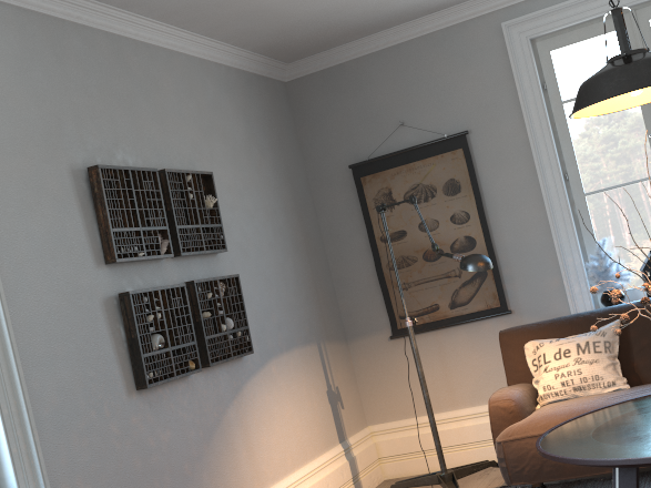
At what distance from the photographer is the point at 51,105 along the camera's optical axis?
13.3 feet

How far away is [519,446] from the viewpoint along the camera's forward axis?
183 inches

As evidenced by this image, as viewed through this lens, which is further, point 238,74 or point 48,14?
point 238,74

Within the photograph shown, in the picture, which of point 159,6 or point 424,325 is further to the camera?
point 424,325

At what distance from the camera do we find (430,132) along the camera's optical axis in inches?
240

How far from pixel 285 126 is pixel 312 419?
1.89m

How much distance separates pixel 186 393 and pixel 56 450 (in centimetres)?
97

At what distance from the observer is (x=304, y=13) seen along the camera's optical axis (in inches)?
211

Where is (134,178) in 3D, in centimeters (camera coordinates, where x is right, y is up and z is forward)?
(-84, 29, 437)

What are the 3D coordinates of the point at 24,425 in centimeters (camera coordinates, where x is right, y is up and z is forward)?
(-105, -63, 339)

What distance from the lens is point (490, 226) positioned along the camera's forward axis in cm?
598

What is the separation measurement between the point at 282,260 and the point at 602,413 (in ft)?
7.45

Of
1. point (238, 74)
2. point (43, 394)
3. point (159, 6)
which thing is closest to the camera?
point (43, 394)

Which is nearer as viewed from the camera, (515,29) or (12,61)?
(12,61)

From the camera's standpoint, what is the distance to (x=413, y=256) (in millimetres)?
6127

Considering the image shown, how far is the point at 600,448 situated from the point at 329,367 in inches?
109

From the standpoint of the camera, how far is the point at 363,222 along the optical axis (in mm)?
6287

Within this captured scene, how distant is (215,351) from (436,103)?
231 centimetres

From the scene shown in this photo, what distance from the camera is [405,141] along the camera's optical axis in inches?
243

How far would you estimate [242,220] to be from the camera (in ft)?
17.7

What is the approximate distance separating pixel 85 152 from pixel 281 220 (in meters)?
1.85

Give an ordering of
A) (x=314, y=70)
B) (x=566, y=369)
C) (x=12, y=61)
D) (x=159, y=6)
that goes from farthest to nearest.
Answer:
(x=314, y=70)
(x=566, y=369)
(x=159, y=6)
(x=12, y=61)

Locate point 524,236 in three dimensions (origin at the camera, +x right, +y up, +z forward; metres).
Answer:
(1.19, 0.04, 5.91)
